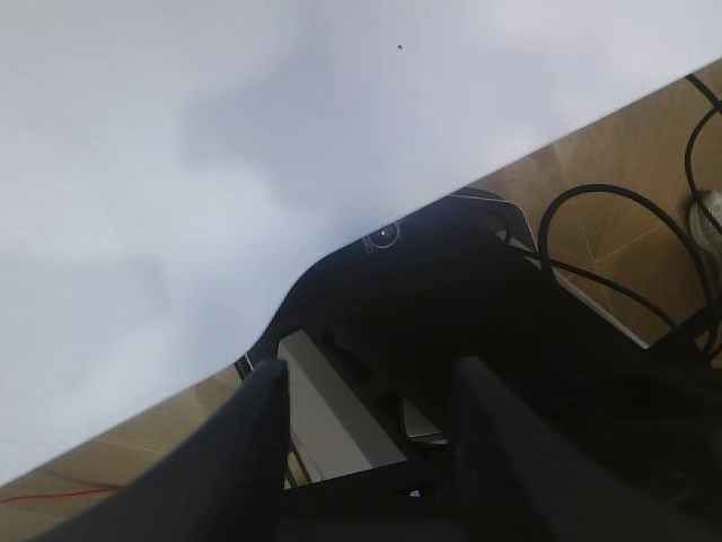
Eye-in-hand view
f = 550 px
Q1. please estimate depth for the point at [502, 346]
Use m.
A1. 0.521

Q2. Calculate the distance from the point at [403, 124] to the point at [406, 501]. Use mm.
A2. 191

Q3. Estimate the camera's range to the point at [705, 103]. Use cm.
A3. 110.1

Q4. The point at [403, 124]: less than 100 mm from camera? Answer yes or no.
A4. No.

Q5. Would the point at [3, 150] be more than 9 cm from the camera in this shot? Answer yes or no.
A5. Yes.

